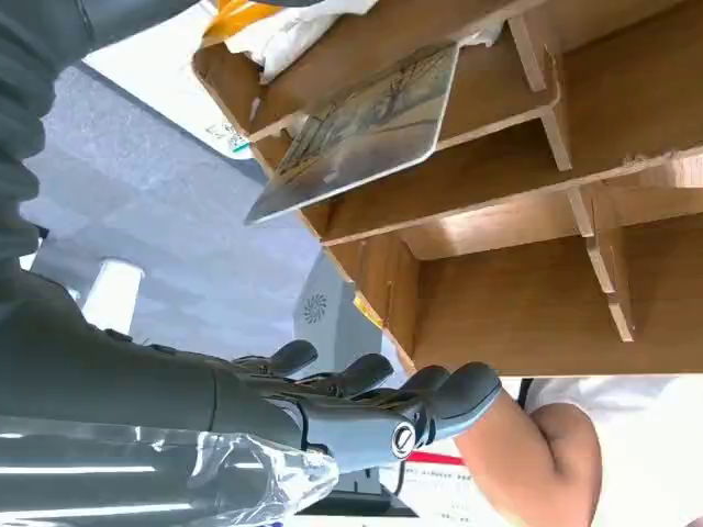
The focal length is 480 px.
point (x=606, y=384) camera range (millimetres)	667
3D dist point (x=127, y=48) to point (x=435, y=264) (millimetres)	172
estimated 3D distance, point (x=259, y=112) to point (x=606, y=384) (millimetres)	674
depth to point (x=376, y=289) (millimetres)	219
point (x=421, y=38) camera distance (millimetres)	127
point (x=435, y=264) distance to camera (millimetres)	244
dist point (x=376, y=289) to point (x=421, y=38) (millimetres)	117
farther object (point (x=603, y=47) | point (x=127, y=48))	point (x=127, y=48)
